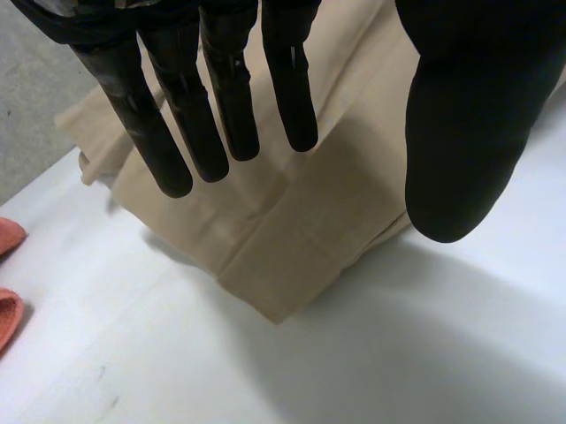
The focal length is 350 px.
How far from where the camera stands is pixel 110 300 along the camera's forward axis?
0.714 feet

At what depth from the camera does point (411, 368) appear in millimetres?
109

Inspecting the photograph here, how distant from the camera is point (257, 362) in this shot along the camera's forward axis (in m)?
0.137

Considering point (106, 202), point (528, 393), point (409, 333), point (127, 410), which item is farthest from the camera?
point (106, 202)

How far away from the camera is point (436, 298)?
12.2 centimetres

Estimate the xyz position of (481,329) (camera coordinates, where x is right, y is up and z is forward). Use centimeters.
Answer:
(6.2, -3.6, 10.8)

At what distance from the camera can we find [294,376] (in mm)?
126

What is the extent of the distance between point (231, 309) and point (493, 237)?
0.115 m

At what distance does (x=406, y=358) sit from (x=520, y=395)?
31 mm

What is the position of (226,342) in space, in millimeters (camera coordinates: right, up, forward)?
(-25, -56, 151)

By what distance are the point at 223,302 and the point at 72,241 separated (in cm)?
21.5

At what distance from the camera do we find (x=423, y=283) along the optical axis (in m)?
0.128

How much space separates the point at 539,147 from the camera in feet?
0.488

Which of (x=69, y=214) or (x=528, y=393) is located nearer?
(x=528, y=393)

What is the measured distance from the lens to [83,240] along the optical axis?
30.2cm

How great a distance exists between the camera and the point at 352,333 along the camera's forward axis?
12.7cm

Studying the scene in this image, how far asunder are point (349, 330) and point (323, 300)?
19 mm

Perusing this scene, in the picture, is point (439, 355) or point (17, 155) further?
point (17, 155)

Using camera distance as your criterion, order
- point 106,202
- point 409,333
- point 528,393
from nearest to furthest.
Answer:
point 528,393, point 409,333, point 106,202

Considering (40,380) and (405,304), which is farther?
(40,380)

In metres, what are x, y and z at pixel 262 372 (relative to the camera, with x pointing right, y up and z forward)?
(-0.008, -0.061, 0.133)

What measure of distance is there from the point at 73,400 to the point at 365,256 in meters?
0.160
